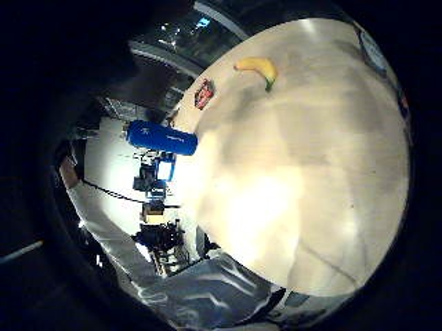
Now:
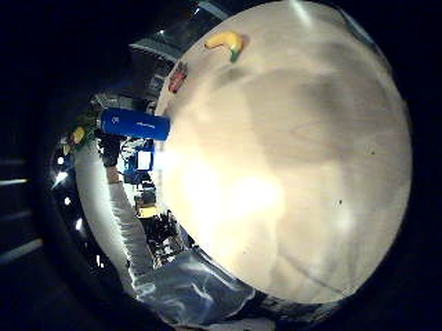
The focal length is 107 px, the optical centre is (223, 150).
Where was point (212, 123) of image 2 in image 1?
[248, 144]
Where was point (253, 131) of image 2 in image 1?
[289, 155]
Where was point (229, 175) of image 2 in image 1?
[267, 190]
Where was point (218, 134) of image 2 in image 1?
[256, 155]
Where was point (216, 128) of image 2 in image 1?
[253, 149]
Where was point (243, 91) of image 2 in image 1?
[278, 120]
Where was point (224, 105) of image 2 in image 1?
[260, 130]
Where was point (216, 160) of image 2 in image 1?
[253, 177]
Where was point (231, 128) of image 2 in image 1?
[268, 151]
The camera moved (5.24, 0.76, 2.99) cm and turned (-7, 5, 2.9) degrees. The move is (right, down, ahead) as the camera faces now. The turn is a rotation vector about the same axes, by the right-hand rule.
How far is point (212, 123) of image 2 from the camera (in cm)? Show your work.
Match in image 1: (248, 144)
Lens distortion: small
Corrected for the turn = (248, 144) rotated by (7, -5, -2.9) degrees = (238, 130)
Parallax in x = 238 - 212 = 26 px
Pixels from centre = 238 - 223 = 15 px
Depth = (focal length · move right - pixels from centre · move ahead) / parallax = (107 · 5.24 - 15 · 2.99) / 26 = (560.68 - 44.85) / 26 = 515.83 / 26 = 19.8 cm
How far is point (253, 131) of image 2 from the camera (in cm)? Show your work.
Match in image 1: (289, 155)
Lens distortion: too large to triangulate
Depth by eye ≈ 13.1 cm
